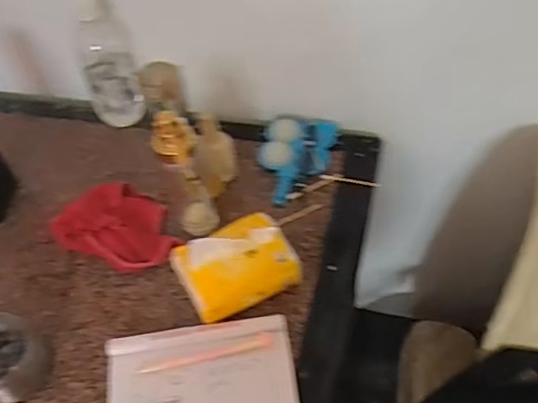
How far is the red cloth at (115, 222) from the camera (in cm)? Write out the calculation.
Edge pixels: (68, 204), (167, 261)
Physical span ≈ 13.9 cm
Apparent span = √((167 − 68)² + (261 − 204)²) = 114 px
Focal length ≈ 570 px
Distance = focal length × physical span ÷ apparent span = 570 × 13.9 ÷ 114 = 69.5 cm
